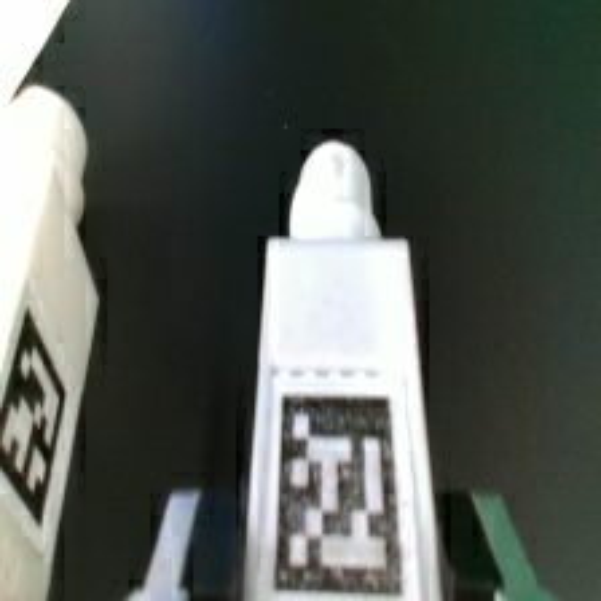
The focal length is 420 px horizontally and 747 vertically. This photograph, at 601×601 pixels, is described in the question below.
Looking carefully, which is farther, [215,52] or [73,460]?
[215,52]

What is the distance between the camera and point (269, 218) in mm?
133

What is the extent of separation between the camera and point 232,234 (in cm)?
13.1

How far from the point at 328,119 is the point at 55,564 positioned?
0.110 m

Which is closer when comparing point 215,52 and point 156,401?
point 156,401

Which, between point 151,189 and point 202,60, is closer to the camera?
point 151,189

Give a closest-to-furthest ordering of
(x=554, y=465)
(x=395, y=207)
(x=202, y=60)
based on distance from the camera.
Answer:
(x=554, y=465) < (x=395, y=207) < (x=202, y=60)

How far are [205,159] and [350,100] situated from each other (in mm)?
54

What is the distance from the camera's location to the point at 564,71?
16.3cm

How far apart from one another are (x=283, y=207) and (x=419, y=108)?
5.7 centimetres

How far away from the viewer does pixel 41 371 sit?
92 millimetres

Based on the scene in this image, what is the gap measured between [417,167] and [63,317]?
107 mm

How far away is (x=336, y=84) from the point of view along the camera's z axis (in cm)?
15.9

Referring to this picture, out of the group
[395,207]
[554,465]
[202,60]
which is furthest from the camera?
[202,60]

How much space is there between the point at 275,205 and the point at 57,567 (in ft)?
0.260

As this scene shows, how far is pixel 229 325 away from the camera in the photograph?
0.388 feet

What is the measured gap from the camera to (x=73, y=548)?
96 mm

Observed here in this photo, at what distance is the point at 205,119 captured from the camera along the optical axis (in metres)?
0.151

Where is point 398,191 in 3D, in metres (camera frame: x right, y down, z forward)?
(0.031, -0.019, 0.138)

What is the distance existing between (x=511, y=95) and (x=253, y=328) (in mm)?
109

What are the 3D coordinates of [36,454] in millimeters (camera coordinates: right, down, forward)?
(-57, 19, 90)

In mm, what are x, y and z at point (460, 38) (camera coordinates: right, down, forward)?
(62, -58, 170)

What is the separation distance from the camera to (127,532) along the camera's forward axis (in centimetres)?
9.7
